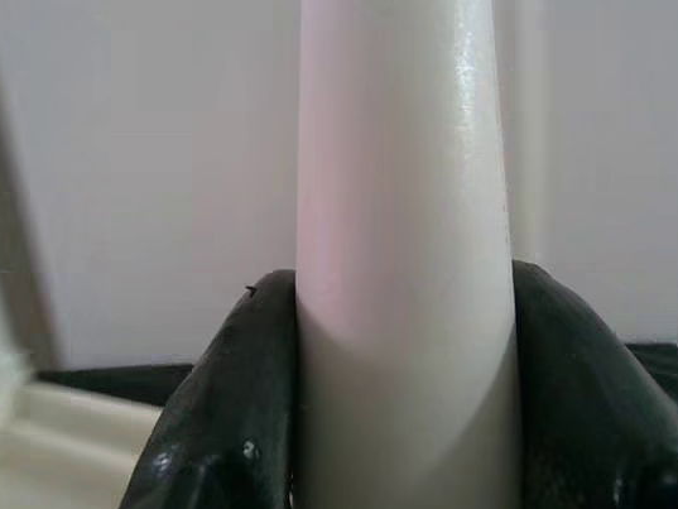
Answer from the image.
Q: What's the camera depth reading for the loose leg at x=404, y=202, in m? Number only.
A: 0.068
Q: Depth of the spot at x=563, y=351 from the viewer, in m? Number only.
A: 0.063
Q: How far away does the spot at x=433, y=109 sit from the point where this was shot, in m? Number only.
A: 0.069
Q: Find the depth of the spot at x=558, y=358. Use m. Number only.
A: 0.063
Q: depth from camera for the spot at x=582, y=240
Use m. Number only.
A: 0.473
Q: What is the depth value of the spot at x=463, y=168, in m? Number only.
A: 0.069
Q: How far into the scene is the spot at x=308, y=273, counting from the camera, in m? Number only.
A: 0.074
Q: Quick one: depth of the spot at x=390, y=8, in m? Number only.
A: 0.069
